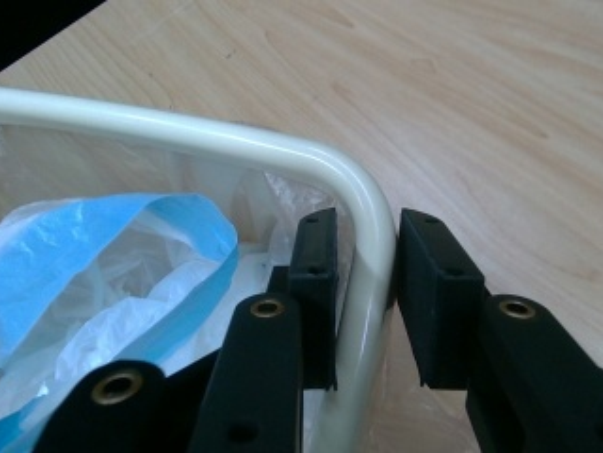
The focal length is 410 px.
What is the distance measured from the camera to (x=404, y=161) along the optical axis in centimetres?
26.9

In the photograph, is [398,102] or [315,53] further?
[315,53]

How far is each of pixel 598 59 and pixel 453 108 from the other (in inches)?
4.17

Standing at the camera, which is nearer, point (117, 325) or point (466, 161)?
point (117, 325)

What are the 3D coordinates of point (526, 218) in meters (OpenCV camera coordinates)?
(0.133, -0.005, 0.233)

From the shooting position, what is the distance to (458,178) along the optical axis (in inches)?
10.02

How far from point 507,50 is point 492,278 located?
178 mm

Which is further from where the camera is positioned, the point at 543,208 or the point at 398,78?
the point at 398,78

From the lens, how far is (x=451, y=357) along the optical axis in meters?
0.07

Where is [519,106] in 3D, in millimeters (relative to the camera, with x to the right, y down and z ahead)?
(147, -81, 267)

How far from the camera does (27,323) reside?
4.83 inches

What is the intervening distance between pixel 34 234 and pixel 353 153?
0.20 metres

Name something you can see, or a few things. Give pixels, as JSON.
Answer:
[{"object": "bag", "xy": [68, 255]}]

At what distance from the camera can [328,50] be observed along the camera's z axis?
0.33m

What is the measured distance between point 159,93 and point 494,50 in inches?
10.55

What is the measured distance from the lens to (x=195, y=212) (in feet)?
0.33

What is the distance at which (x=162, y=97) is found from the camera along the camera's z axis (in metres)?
0.35

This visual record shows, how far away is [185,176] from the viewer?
0.13 m
